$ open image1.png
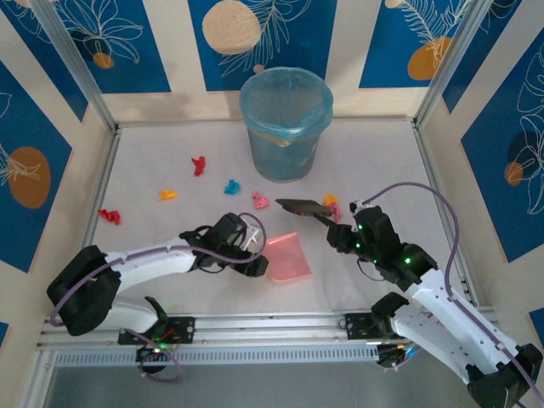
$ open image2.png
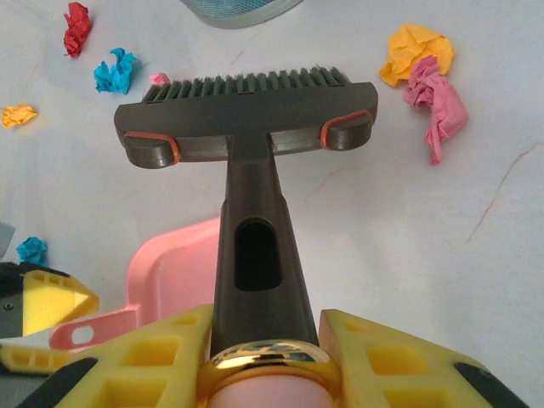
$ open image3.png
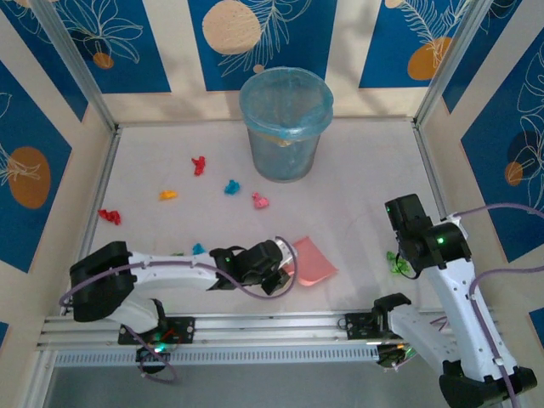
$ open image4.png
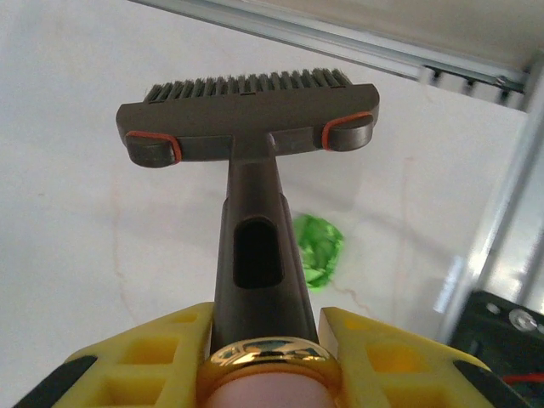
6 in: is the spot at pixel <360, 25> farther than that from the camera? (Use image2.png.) Yes.
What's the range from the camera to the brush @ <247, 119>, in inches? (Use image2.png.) Around 6.2 in.
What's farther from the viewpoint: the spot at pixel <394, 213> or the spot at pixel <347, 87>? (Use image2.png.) The spot at pixel <394, 213>.
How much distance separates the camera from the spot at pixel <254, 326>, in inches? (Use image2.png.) Around 2.9 in.
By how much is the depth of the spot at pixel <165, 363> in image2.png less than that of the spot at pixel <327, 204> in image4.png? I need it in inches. 9.0 in.
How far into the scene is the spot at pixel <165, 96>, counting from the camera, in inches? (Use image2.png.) Around 7.9 in.
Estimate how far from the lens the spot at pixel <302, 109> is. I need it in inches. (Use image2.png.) Around 6.4 in.
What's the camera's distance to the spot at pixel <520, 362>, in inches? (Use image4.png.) Around 9.8 in.
